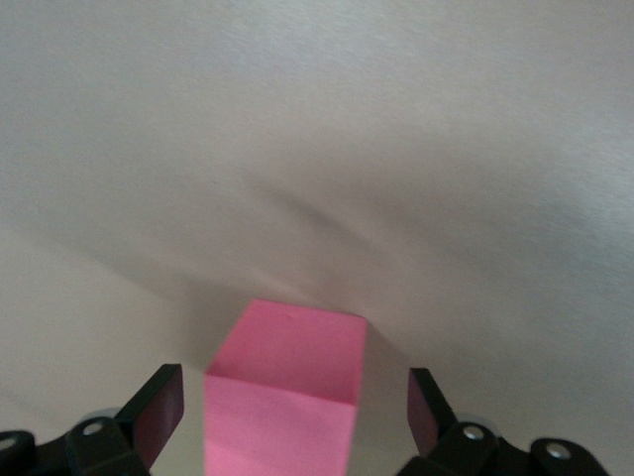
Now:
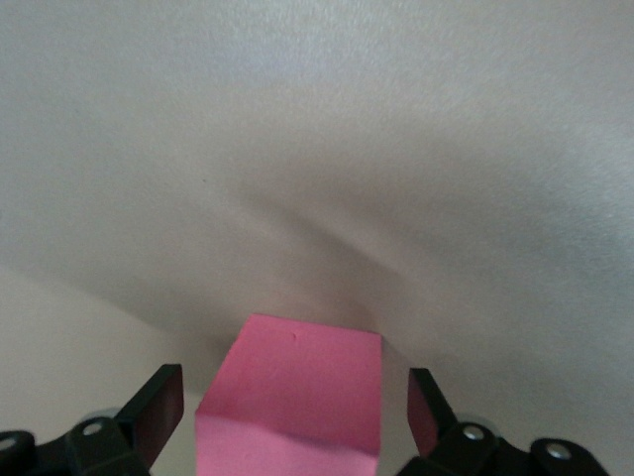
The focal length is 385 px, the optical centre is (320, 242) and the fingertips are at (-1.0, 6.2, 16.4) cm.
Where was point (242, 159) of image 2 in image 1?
[250, 151]
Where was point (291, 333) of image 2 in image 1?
[288, 315]
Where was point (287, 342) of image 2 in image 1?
[284, 322]
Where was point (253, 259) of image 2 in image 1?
[257, 246]
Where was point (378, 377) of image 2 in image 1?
[363, 354]
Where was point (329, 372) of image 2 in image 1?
[320, 347]
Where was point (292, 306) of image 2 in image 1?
[290, 292]
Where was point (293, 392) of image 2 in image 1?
[288, 361]
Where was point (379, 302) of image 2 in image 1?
[369, 290]
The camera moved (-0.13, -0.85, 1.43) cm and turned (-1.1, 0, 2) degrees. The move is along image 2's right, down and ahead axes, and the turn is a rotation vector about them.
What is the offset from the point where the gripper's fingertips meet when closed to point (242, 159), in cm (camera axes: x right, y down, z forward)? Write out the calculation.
Same point in image 1: (250, 151)
Lens distortion: small
With the camera's turn undone = (250, 151) rotated by (1.1, 0, -2) degrees = (246, 146)
Shift in y = 146 − 159 = -13 px
Pixels from centre = 146 − 242 = -96 px
Depth = (focal length × move down − pixels from centre × move ahead) ÷ shift = (385 × (-0.85) − (-96) × 1.43) ÷ (-13) = (-327.25 − (-137.28)) ÷ (-13) = -189.97 ÷ (-13) = 14.6 cm
Right of the camera = (x − centre x) × depth ÷ focal length = (242 − 320) × 14.6 ÷ 385 = -3.0 cm
Down from the camera = (y − centre y) × depth ÷ focal length = (159 − 242) × 14.6 ÷ 385 = -3.1 cm
Offset = (right, down, depth) − fingertips = (-3.0, -3.1, 14.6) − (-1.0, 6.2, 16.4) = (-2.0, -9.3, -1.8) cm
Would closing now pinch that exact spot? no
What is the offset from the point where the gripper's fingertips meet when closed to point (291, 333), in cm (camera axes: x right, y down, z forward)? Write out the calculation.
Same point in image 1: (288, 315)
Lens distortion: small
With the camera's turn undone = (288, 315) rotated by (1.1, 0, -2) degrees = (291, 308)
Shift in y = 308 − 333 = -25 px
Pixels from centre = 308 − 242 = 66 px
Depth = (focal length × move down − pixels from centre × move ahead) ÷ shift = (385 × (-0.85) − 66 × 1.43) ÷ (-25) = (-327.25 − 94.38) ÷ (-25) = -421.63 ÷ (-25) = 16.9 cm
Right of the camera = (x − centre x) × depth ÷ focal length = (291 − 320) × 16.9 ÷ 385 = -1.3 cm
Down from the camera = (y − centre y) × depth ÷ focal length = (333 − 242) × 16.9 ÷ 385 = 4.0 cm
Offset = (right, down, depth) − fingertips = (-1.3, 4.0, 16.9) − (-1.0, 6.2, 16.4) = (-0.3, -2.2, 0.5) cm
Would closing now pinch that exact spot? no
